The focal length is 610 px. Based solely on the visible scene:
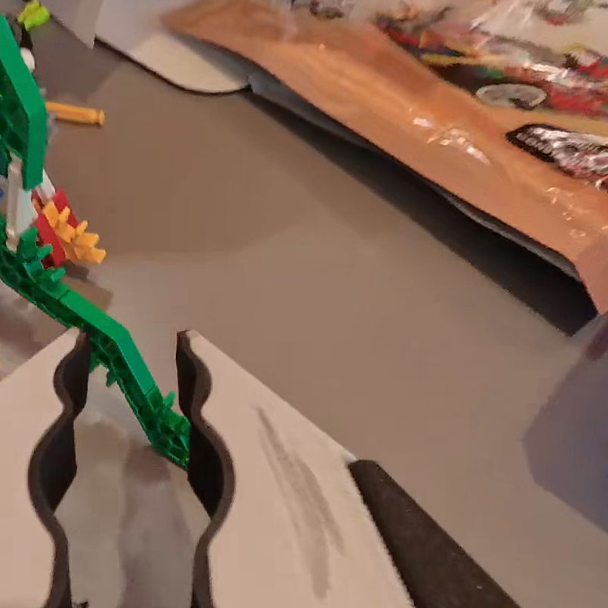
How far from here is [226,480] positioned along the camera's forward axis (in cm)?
9.2

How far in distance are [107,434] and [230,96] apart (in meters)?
0.194

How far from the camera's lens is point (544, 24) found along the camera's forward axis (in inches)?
15.36

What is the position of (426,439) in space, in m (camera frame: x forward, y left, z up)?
(0.221, -0.039, -0.048)

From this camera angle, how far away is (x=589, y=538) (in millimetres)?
212

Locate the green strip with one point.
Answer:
[105,345]

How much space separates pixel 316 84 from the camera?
0.303 metres

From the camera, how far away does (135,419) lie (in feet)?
0.651

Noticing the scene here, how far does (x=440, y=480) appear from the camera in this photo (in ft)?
0.698

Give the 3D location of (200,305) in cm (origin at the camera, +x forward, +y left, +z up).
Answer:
(23.6, 4.1, -0.2)

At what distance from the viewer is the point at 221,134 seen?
0.301 metres

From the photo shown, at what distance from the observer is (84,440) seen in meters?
0.189
